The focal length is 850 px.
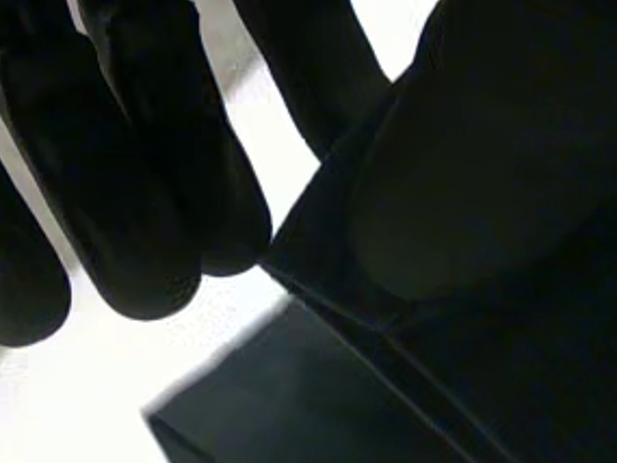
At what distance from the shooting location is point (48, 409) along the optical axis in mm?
490

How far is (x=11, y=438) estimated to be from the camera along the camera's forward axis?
49.9cm

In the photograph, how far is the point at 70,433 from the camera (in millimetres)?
445

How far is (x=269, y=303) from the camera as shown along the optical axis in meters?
0.402

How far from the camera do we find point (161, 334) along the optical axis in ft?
1.505

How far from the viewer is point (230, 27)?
732 millimetres
